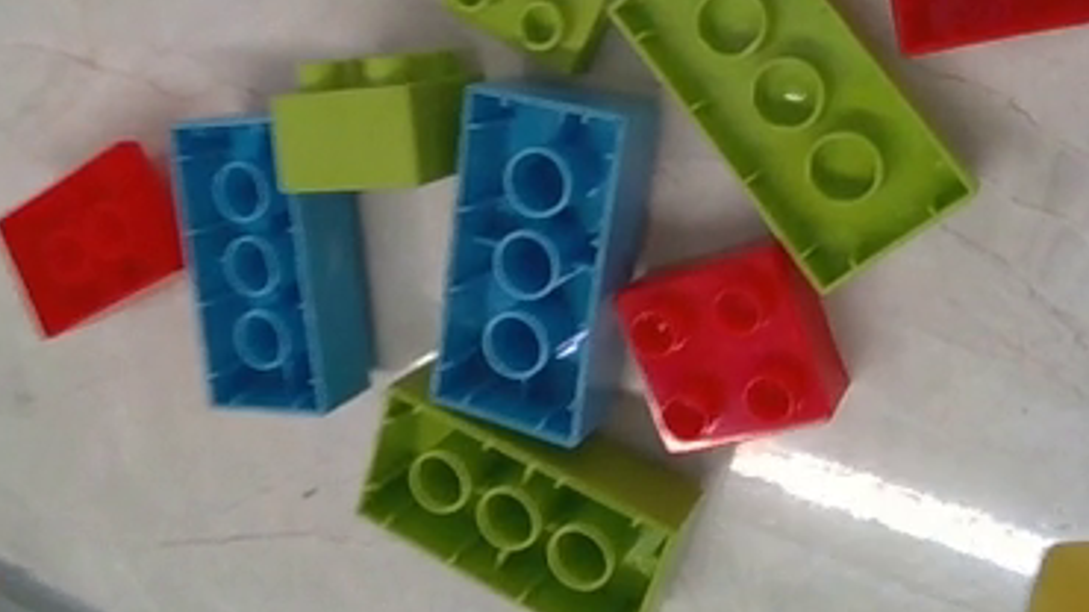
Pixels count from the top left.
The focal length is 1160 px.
Seen from behind a backlit sign showing this photo, does the red square brick at (x=734, y=342) appear to the right or left of the small lime cube at (x=378, y=122)?
left
To pass between the small red tile at (x=92, y=236) and the red square brick at (x=734, y=342) without going around either, which side of the red square brick at (x=734, y=342) should the fingers skim past, right or left?
left
Printing this photo line by line beginning at the top, would the small red tile at (x=92, y=236) start printing later than the small lime cube at (x=378, y=122)?
yes
In the horizontal range covered by the small lime cube at (x=378, y=122) and the small red tile at (x=92, y=236), is the small red tile at (x=92, y=236) at the right or left end?
left
